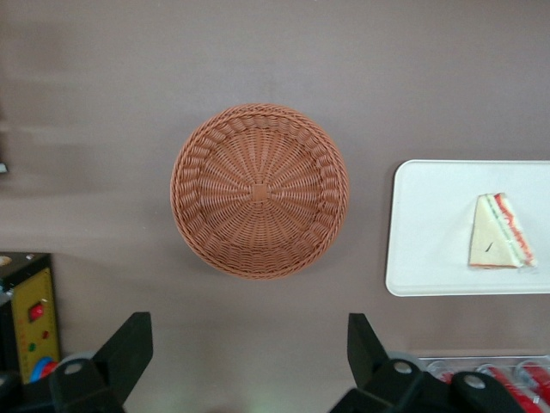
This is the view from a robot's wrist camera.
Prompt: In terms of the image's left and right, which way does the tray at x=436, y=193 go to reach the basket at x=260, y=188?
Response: Left

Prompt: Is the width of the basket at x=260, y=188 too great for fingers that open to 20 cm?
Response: Yes

